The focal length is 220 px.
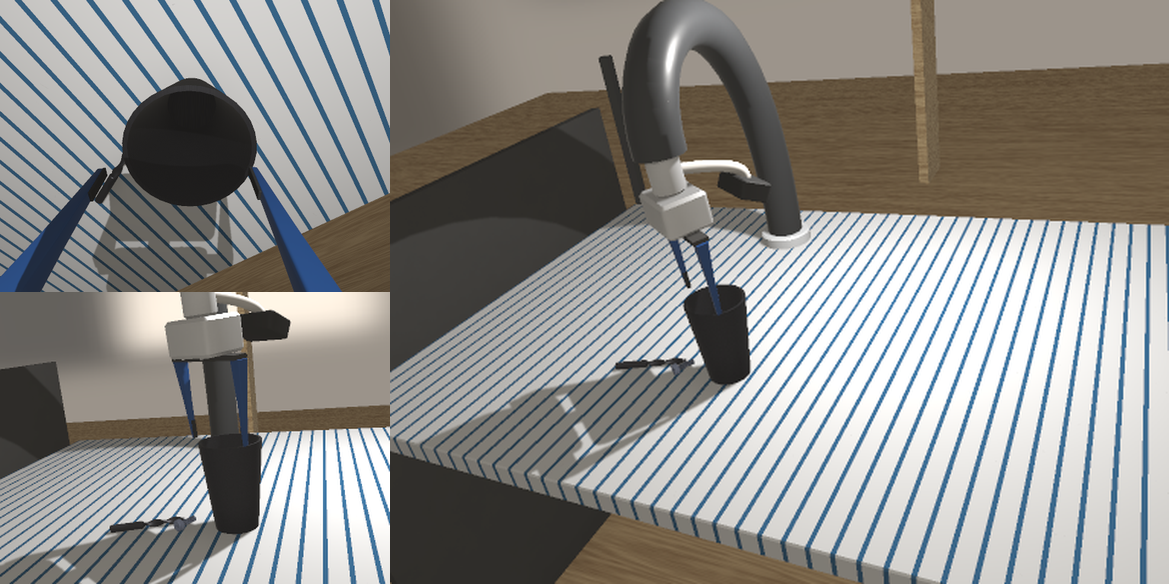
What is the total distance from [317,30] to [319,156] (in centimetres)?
13.7

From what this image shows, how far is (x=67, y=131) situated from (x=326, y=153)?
0.298m

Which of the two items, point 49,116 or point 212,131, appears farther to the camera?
point 49,116

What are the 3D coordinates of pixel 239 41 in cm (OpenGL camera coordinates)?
(4.2, 9.9, -21.3)

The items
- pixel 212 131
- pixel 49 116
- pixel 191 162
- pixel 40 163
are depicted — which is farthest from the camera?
pixel 40 163

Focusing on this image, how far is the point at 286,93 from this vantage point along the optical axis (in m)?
0.234

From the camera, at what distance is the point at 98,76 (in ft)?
0.743

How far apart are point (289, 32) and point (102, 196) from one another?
0.892 ft

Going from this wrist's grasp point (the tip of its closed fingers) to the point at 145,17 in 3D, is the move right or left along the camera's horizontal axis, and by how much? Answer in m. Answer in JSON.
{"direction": "left", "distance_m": 0.035}

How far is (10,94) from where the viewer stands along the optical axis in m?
0.234

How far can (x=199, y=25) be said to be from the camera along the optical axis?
0.207 m

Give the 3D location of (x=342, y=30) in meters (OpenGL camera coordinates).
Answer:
(0.137, 0.108, -0.209)

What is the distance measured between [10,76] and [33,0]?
7.7 centimetres

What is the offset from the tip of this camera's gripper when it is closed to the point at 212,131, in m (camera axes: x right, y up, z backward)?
(0.028, 0.029, -0.080)

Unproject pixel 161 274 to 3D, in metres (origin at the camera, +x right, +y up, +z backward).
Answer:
(-0.053, -0.203, -0.353)

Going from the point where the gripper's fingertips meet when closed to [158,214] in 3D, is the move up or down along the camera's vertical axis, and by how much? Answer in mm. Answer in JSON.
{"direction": "down", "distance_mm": 77}

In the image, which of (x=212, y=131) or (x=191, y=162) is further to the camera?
(x=212, y=131)

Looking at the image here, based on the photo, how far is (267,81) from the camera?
0.751 feet

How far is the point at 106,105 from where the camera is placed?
0.784 feet

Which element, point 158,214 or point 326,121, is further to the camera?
point 158,214

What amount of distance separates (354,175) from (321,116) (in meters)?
0.096

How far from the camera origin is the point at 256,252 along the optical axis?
0.333 m

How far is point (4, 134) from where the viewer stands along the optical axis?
0.253 m

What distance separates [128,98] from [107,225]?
7.21 inches

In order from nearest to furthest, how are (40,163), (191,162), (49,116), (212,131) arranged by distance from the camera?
(191,162), (212,131), (49,116), (40,163)

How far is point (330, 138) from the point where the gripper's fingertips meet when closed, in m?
0.203

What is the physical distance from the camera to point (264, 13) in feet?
0.668
